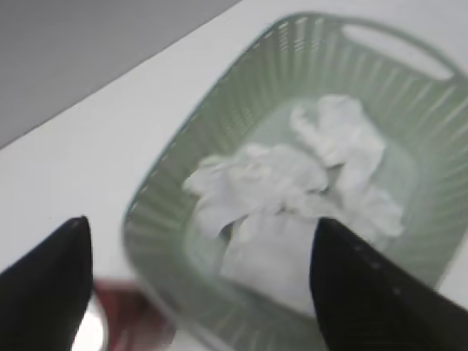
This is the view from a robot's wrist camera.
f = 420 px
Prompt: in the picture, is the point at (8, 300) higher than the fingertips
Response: No.

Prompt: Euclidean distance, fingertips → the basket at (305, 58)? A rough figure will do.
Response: 211 mm.

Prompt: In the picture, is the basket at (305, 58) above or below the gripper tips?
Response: Above.

